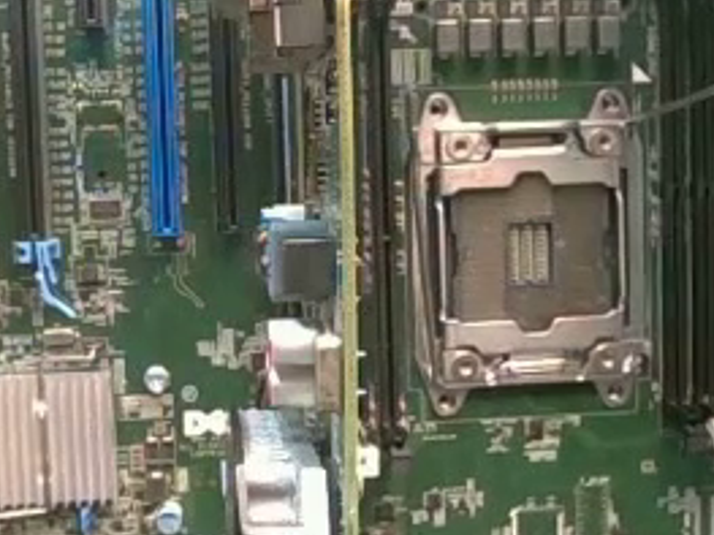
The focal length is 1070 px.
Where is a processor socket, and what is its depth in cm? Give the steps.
Position in the image: (525, 245)
Edge pixels: (521, 122), (533, 385)
Size in pixels = √((533 - 521)² + (385 - 122)²) = 263 px
Actual size ≈ 8.4 cm
Distance = focal length · actual size / size in pixels = 1070 · 8.4 / 263 = 34.2 cm
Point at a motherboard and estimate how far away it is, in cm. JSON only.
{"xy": [71, 183], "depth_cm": 33.7}
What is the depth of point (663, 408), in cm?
34.9
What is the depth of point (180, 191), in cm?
33.7
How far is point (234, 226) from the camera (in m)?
0.338
